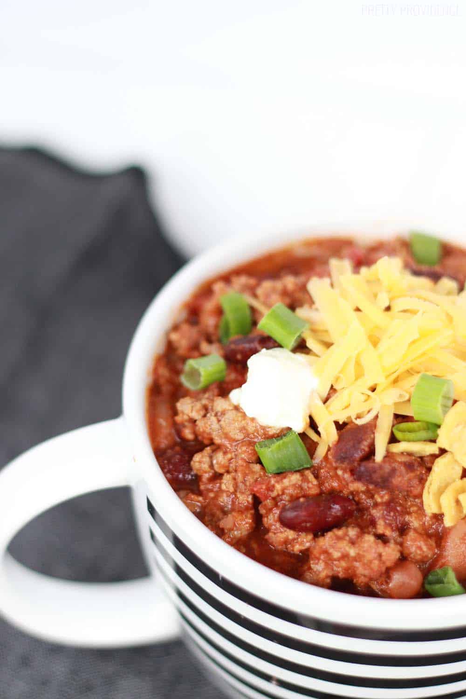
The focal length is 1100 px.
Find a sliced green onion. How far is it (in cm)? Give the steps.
Pixel: (284, 454)
Endpoints: (257, 452), (309, 455)
Span in the image = √((309 - 257)² + (455 - 452)²) = 52 px
Physical span ≈ 1.1 cm
Distance from the camera = focal length × physical span / span in the image = 1100 × 1.1 / 52 = 23.3 cm
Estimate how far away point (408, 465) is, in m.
0.236
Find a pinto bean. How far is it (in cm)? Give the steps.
Pixel: (316, 512)
Endpoints: (278, 518), (355, 506)
Span in the image = √((355 - 278)² + (518 - 506)²) = 78 px
Physical span ≈ 1.6 cm
Distance from the camera = focal length × physical span / span in the image = 1100 × 1.6 / 78 = 22.6 cm
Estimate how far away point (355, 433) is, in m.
0.238
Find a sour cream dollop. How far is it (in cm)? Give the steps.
Pixel: (277, 389)
Endpoints: (267, 349), (286, 426)
Span in the image = √((286 - 267)² + (426 - 349)²) = 79 px
Physical span ≈ 1.7 cm
Distance from the camera = focal length × physical span / span in the image = 1100 × 1.7 / 79 = 23.7 cm
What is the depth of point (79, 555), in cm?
32.8
